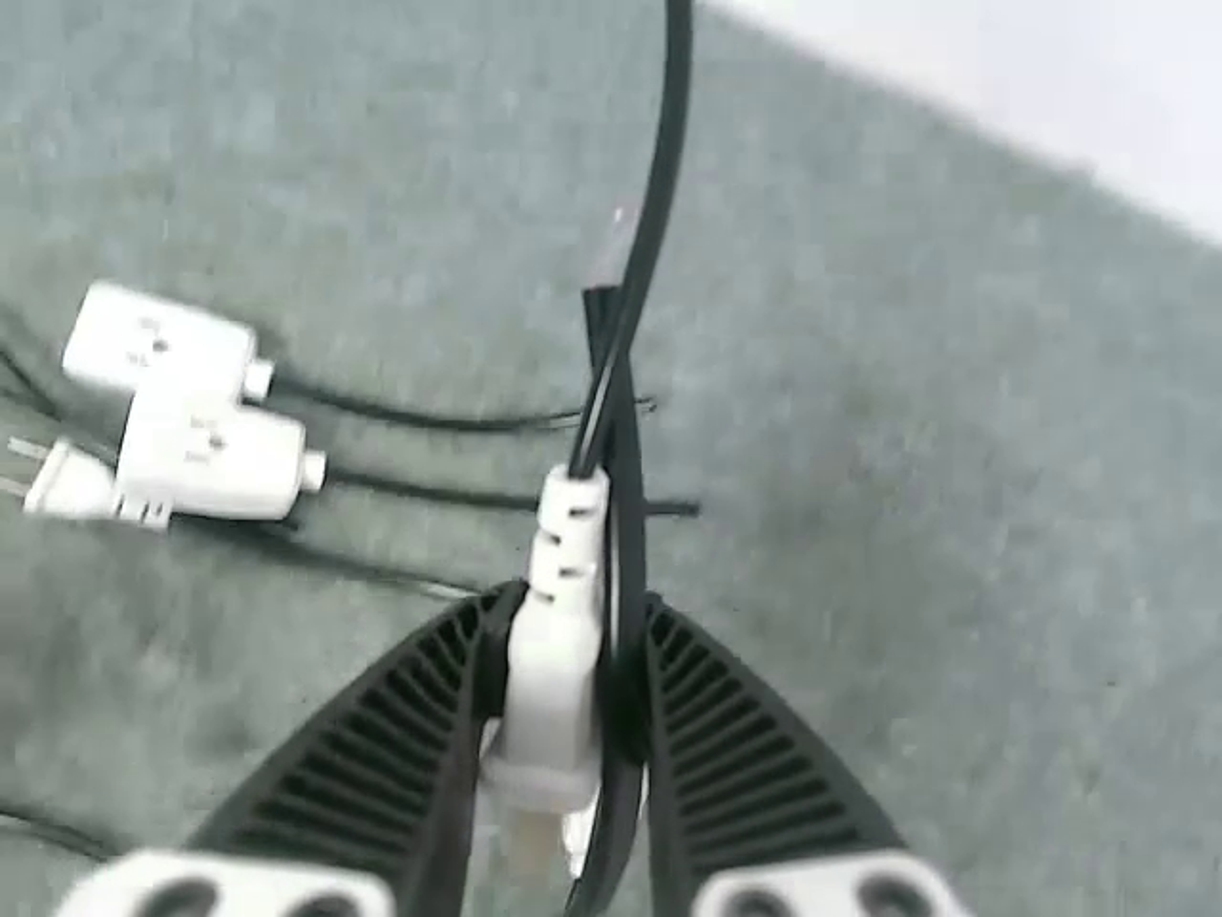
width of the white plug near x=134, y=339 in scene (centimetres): 2.6
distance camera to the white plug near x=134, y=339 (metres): 0.260
